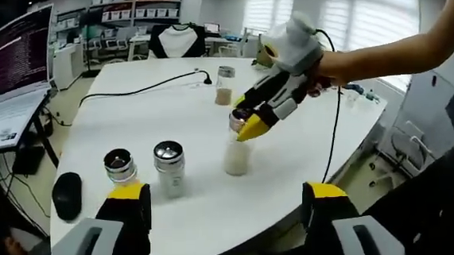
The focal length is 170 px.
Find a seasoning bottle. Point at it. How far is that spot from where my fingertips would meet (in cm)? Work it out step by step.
Where the fingertips would meet: pixel (224, 176), depth ≈ 12.4 cm
Seasoning bottle: pixel (225, 73), depth ≈ 52.1 cm
Forward = object depth − fingertip depth = 52.1 − 12.4 = 39.7 cm
Right of the fingertips ≈ -0.6 cm
Down from the fingertips ≈ -17.3 cm
Straight-line distance = √(forward² + right² + down²) = √(39.7² + (-0.6)² + (-17.3)²) = 43.3 cm
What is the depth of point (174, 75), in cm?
80.4
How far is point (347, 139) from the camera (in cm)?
46.8
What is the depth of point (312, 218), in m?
0.068
